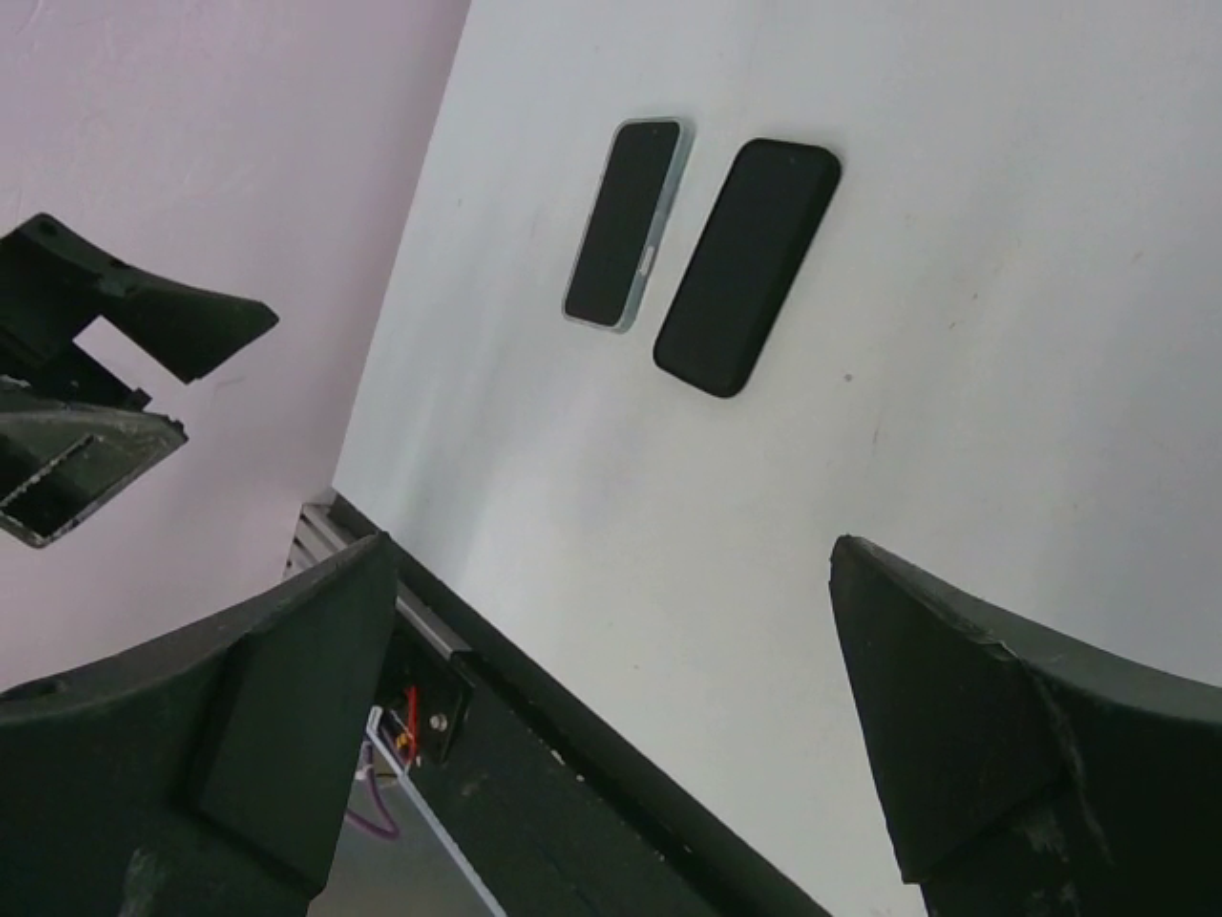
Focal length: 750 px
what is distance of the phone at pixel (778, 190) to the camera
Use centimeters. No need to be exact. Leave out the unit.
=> 43
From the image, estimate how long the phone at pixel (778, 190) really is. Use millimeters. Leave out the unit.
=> 148
